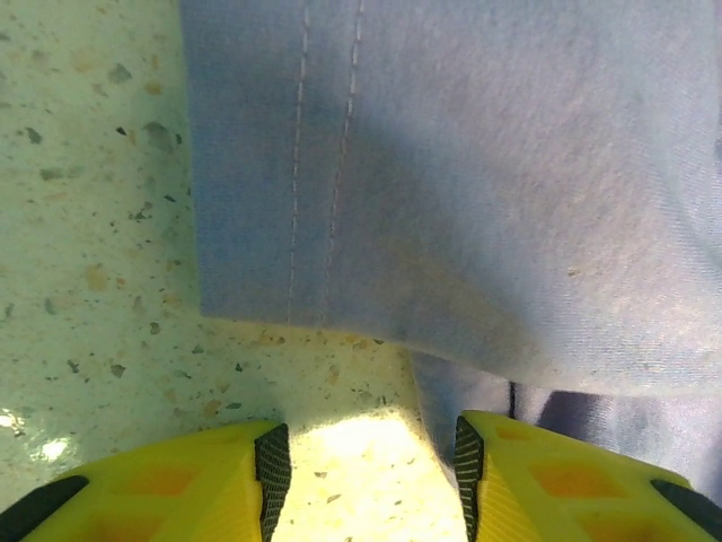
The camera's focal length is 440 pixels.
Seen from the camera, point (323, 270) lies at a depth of 7.5cm.
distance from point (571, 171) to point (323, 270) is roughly 4.4cm
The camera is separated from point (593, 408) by 10.5cm.
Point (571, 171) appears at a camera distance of 7.2cm.
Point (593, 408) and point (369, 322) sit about 6.4cm from each other.
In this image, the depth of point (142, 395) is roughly 7.7cm.
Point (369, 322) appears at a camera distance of 8.1cm.
